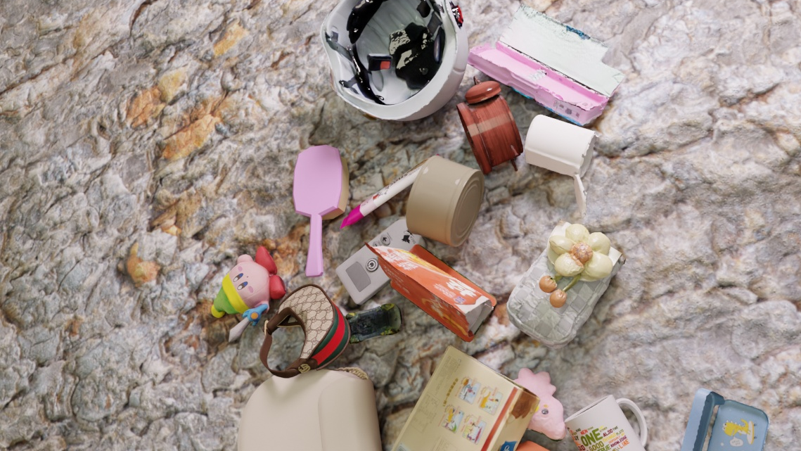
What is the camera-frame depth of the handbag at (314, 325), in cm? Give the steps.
Edges: (265, 367), (338, 307)
Real size across the line of sight ≈ 14.6 cm
Size in the image = √((338 - 265)² + (367 - 307)²) = 94 px
Focal length ≈ 650 px
Distance from the camera = focal length · real size / size in the image = 650 · 14.6 / 94 = 101.0 cm
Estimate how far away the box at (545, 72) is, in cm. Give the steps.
Edges: (473, 47), (597, 117)
Real size across the line of sight ≈ 23.1 cm
Size in the image = √((597 - 473)² + (117 - 47)²) = 142 px
Distance from the camera = focal length · real size / size in the image = 650 · 23.1 / 142 = 105.7 cm
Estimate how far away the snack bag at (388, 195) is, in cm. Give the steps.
Edges: (341, 224), (420, 171)
Real size across the line of sight ≈ 15.6 cm
Size in the image = √((420 - 341)² + (224 - 171)²) = 95 px
Distance from the camera = focal length · real size / size in the image = 650 · 15.6 / 95 = 106.7 cm
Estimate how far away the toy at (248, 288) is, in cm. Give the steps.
Edges: (272, 258), (215, 317)
Real size across the line of sight ≈ 13.8 cm
Size in the image = √((272 - 215)² + (317 - 258)²) = 82 px
Distance from the camera = focal length · real size / size in the image = 650 · 13.8 / 82 = 109.4 cm
